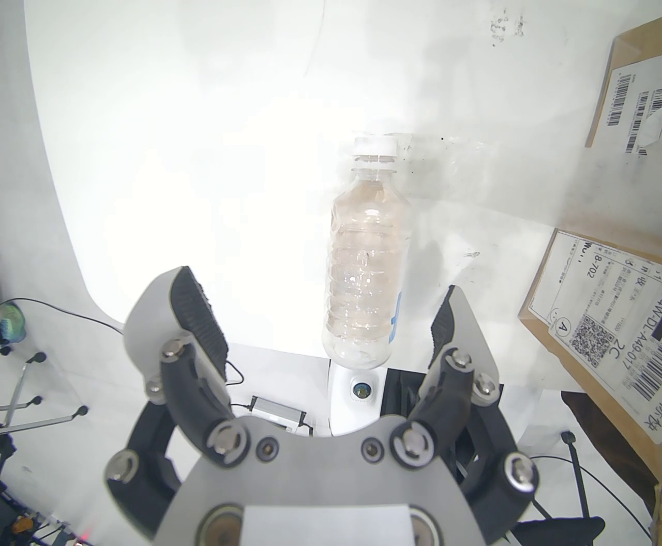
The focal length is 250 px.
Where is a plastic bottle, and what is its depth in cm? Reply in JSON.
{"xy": [366, 269], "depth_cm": 18.1}
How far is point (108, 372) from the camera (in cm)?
137.8
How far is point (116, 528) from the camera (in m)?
1.92
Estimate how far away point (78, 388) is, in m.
1.47
